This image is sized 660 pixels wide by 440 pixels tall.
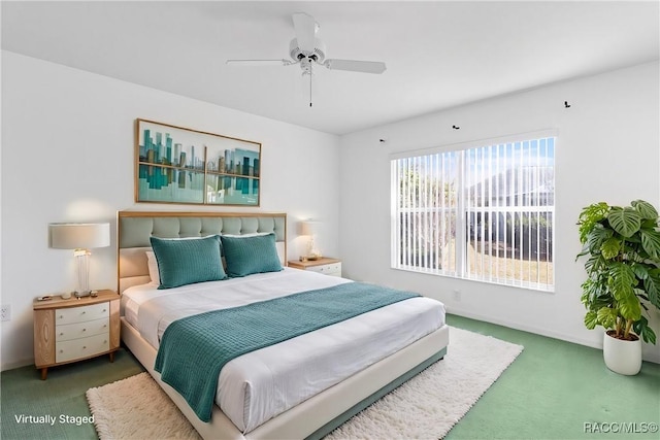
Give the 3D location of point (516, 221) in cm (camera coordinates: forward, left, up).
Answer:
(370, -215, -1)

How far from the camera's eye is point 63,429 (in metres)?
1.96

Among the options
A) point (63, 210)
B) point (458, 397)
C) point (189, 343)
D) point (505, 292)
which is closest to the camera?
point (189, 343)

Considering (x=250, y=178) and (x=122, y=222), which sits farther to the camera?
(x=250, y=178)

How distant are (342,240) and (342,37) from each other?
3.60 m

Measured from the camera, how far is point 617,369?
264 cm

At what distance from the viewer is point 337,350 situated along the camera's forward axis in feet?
6.31

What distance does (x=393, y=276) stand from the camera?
16.0ft

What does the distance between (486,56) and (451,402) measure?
276 centimetres

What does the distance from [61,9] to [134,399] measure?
269 centimetres

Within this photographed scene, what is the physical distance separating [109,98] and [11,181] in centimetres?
112

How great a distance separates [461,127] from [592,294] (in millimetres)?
2324

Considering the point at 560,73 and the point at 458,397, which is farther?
the point at 560,73

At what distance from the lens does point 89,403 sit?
2201 millimetres

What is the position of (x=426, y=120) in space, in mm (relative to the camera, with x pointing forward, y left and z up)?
(4422, -1329, 1379)

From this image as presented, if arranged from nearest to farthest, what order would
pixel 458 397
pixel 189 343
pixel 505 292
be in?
1. pixel 189 343
2. pixel 458 397
3. pixel 505 292

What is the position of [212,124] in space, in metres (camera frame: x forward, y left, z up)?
(3.96, 1.44, 1.18)

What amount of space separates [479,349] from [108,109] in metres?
4.32

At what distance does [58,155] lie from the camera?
2.91 meters

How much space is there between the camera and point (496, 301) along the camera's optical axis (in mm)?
3822

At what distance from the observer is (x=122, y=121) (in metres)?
3.27

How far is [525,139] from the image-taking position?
3.56m

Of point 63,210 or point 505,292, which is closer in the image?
point 63,210
